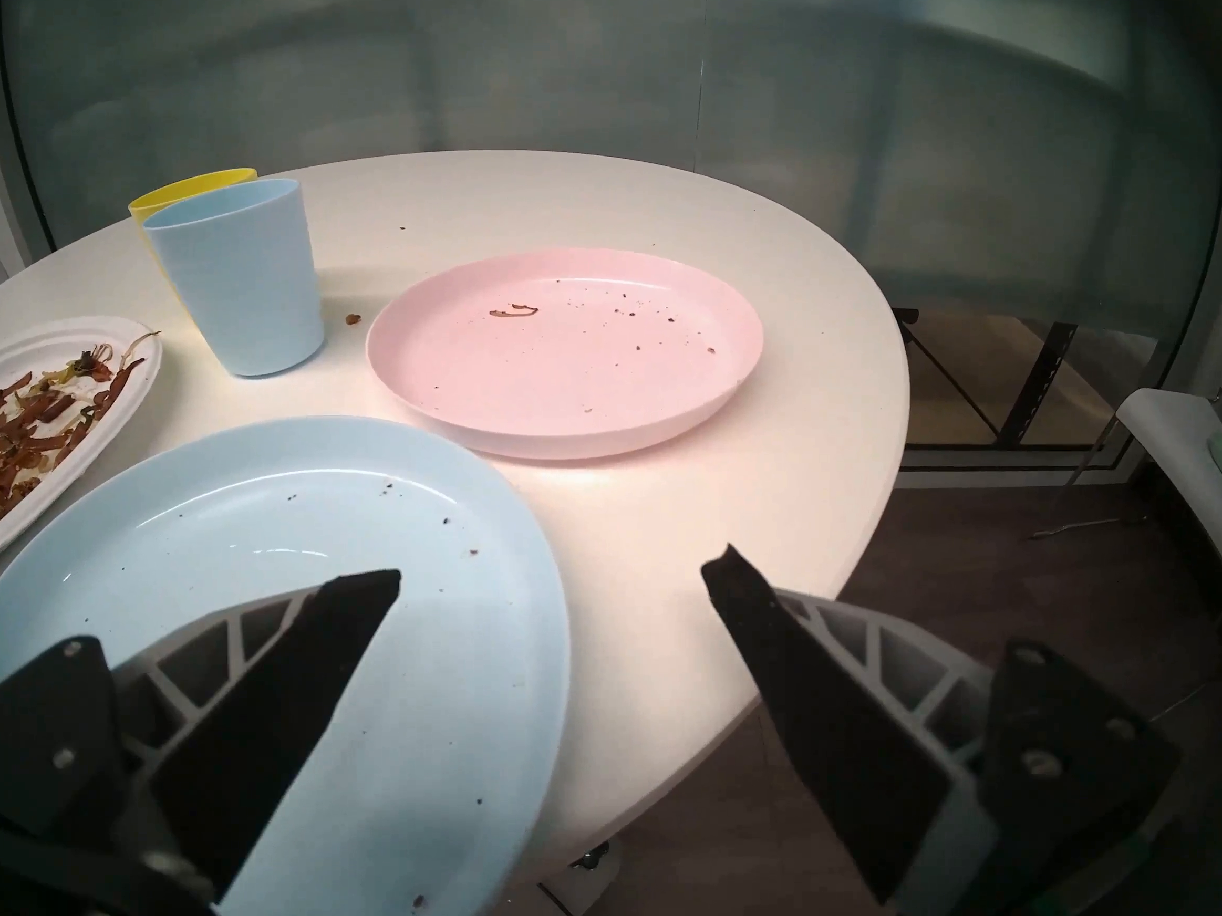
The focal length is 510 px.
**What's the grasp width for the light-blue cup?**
Somewhere near 0.064 meters.

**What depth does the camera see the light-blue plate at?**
About 0.106 meters.

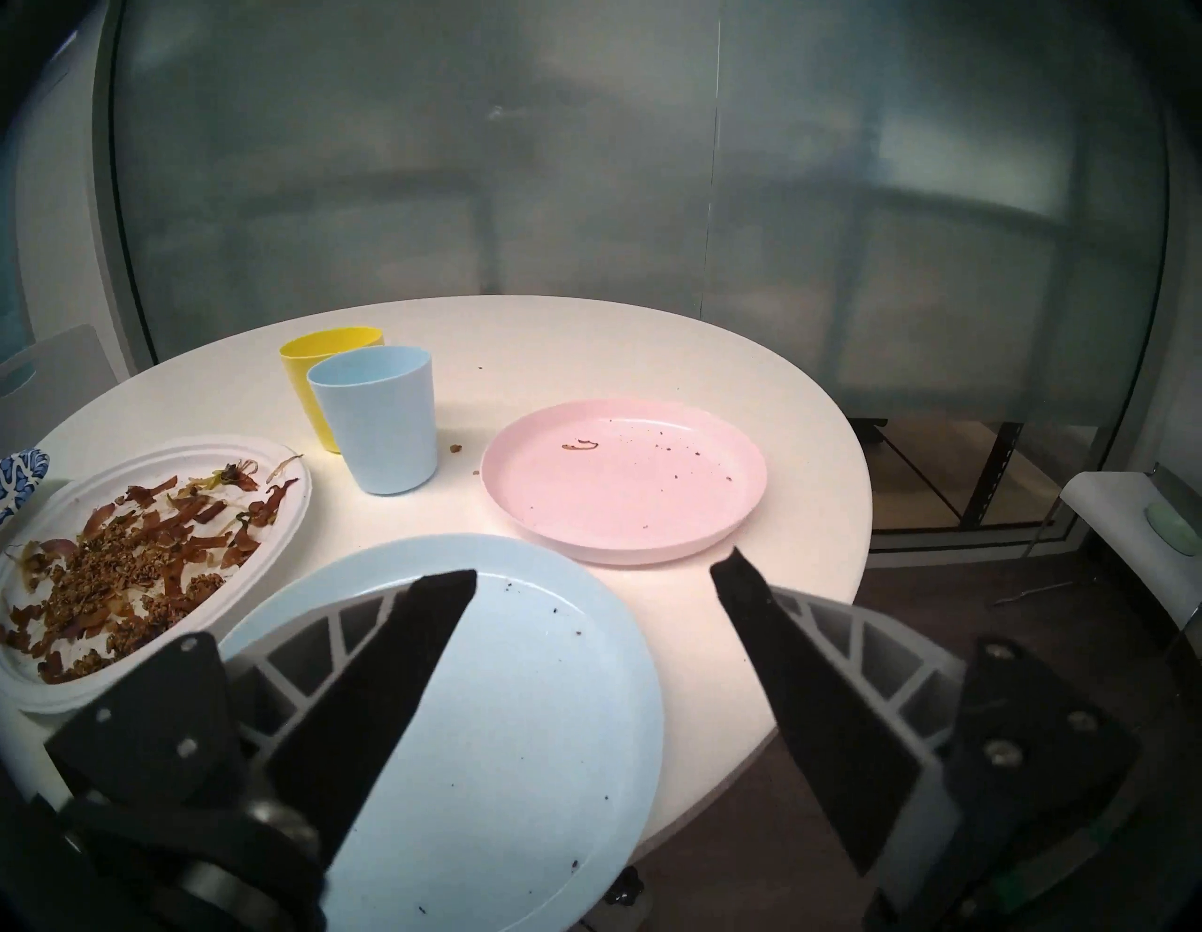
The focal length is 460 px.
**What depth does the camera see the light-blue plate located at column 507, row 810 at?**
About 0.139 meters.

